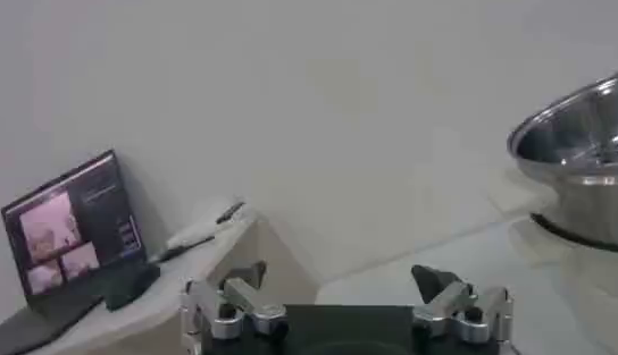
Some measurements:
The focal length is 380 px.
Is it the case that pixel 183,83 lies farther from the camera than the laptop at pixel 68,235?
nope
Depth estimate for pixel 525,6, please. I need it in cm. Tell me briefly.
About 57.4 cm from the camera.
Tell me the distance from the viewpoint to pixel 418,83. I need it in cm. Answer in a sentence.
It's about 64.8 cm away.
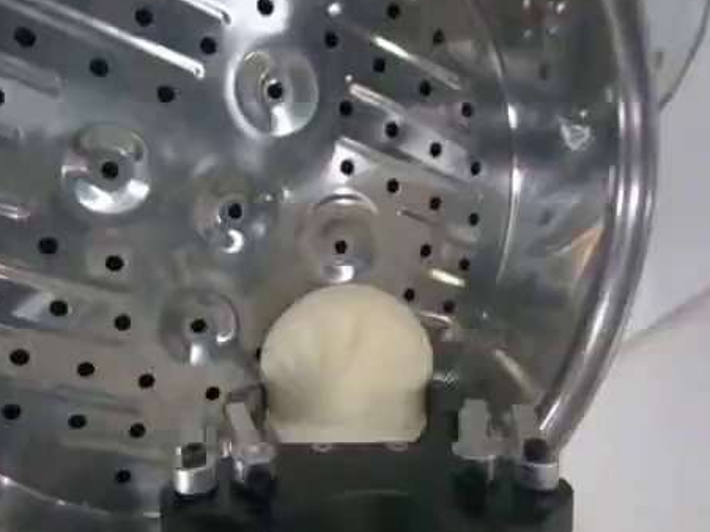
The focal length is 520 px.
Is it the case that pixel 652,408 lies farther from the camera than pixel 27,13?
yep
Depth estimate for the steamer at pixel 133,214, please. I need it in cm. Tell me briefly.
About 20.2 cm from the camera.
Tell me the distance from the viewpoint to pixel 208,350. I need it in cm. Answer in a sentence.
It's about 22.6 cm away.
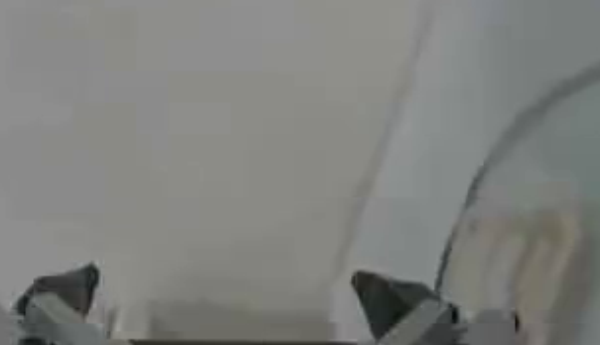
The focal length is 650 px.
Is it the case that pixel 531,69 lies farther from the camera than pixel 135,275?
nope
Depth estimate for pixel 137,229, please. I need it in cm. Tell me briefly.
About 69.1 cm from the camera.
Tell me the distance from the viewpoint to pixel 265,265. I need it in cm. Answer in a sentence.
It's about 72.1 cm away.
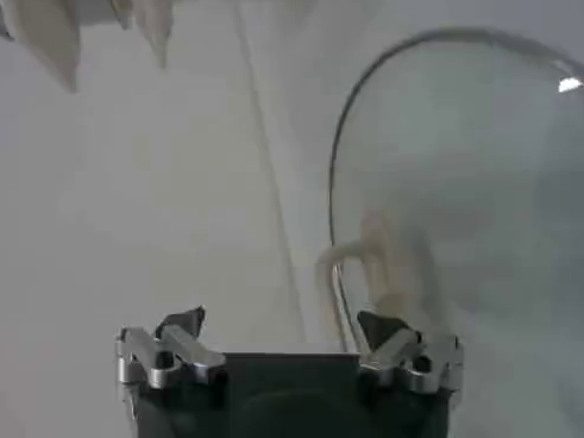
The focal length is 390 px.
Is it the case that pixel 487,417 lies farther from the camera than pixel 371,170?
nope
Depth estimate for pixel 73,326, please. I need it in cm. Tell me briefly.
About 50.2 cm from the camera.
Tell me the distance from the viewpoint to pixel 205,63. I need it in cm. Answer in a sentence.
It's about 51.5 cm away.
